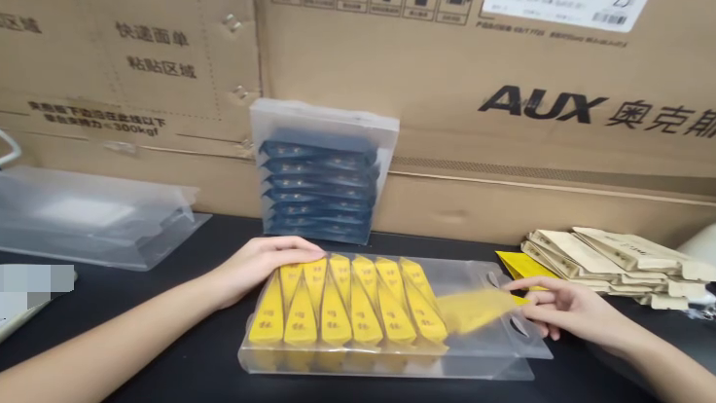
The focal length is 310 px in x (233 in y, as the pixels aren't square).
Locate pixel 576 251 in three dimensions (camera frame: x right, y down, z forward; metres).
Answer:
(0.303, 0.091, 0.399)

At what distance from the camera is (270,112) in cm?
32.6

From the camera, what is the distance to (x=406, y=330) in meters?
0.228

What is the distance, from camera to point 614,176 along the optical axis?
0.399 meters

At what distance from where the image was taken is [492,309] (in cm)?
28.0

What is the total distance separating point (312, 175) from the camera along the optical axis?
37.2 cm

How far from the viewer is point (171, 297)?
241 millimetres

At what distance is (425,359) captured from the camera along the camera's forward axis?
232 millimetres

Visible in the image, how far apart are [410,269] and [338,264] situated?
7.6 cm

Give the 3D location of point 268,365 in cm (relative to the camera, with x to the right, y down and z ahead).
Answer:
(-7.2, 17.4, 22.3)

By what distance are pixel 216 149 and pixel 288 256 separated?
225 mm

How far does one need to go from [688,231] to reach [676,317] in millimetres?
197

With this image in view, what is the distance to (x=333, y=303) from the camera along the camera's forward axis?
25.3cm

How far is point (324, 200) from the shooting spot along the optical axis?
1.284 feet

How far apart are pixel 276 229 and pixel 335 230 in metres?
0.081

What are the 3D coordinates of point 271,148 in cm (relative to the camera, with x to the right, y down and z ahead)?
(-9.1, -7.1, 35.1)

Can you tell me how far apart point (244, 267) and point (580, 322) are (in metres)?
0.328
